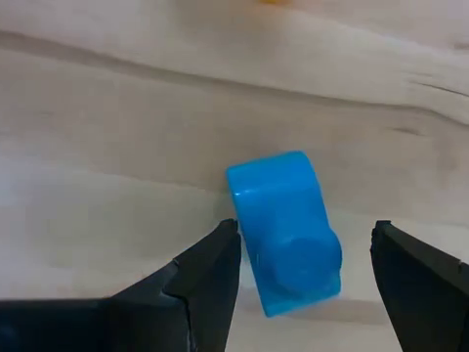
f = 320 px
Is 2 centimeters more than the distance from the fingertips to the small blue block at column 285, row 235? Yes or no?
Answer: Yes.
